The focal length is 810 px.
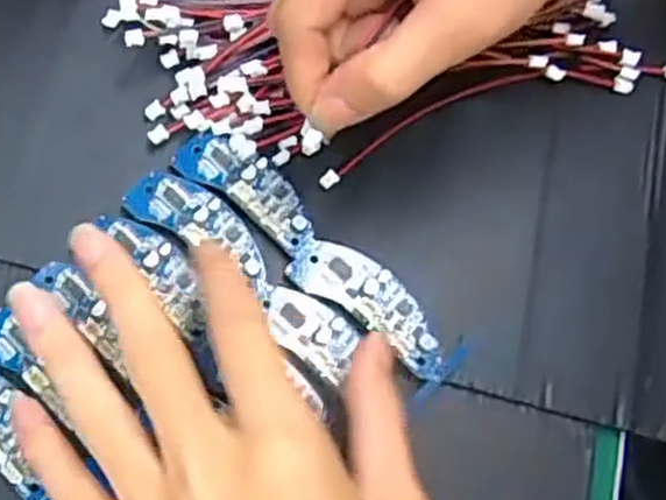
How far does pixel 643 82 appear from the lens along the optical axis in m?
0.370

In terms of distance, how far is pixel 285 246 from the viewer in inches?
12.47

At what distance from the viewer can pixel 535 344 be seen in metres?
0.333

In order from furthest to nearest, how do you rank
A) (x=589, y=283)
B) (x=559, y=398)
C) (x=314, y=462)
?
(x=589, y=283) → (x=559, y=398) → (x=314, y=462)

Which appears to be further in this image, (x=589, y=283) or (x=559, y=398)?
(x=589, y=283)

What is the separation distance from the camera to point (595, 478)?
317 mm

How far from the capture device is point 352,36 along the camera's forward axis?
28.5 centimetres

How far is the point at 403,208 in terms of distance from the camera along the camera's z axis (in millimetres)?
342

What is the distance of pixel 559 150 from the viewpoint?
364mm

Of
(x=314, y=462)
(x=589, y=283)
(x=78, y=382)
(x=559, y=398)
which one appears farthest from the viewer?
(x=589, y=283)

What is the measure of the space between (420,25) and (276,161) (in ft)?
0.320

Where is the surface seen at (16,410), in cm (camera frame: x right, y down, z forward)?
(-10.2, 5.2, 24.9)

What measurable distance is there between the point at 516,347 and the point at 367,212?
0.078 metres

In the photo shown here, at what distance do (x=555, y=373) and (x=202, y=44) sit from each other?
0.627 feet

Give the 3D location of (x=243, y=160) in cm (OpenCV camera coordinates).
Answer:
(-3.7, -3.6, 32.1)

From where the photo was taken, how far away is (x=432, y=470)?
0.306 m

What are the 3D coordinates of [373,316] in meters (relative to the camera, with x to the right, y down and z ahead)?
(0.013, 0.025, 0.312)

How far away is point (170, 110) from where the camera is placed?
1.084ft

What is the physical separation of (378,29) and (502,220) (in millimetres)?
109

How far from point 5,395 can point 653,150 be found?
28.7 cm

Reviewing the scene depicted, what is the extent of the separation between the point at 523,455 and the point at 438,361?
0.151 feet
